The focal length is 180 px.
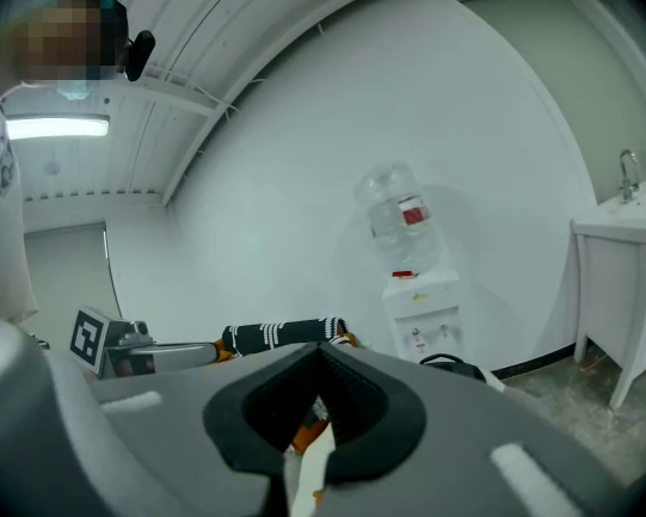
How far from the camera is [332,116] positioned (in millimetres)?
969

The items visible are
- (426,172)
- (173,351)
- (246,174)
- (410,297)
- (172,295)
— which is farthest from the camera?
(172,295)

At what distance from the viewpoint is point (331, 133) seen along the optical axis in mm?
995

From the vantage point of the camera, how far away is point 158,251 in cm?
219.6

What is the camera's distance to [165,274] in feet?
7.275

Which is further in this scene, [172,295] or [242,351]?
[172,295]

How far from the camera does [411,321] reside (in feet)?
2.134

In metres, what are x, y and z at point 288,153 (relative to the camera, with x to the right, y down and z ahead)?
(-0.248, -0.763, 1.177)

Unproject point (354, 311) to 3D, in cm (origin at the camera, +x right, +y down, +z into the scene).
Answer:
(19.8, 33.6, 111.9)

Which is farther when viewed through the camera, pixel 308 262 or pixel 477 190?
pixel 308 262

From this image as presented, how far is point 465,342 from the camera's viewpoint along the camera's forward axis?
566 millimetres

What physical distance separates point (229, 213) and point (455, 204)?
180.1cm

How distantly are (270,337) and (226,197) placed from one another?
1.410 m

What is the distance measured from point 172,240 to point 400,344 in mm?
3338

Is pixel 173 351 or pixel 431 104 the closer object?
pixel 173 351

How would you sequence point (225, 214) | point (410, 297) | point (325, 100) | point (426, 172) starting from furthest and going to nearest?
point (225, 214) > point (325, 100) > point (426, 172) > point (410, 297)

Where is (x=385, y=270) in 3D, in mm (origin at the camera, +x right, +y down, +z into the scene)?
(283, 55, 799)

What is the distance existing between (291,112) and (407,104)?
0.819 m

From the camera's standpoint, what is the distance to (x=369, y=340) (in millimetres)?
1095

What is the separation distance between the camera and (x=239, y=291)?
1716mm

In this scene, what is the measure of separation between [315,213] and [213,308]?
6.328 ft

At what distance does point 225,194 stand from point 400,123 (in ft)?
5.381

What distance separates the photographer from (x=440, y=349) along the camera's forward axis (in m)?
0.624
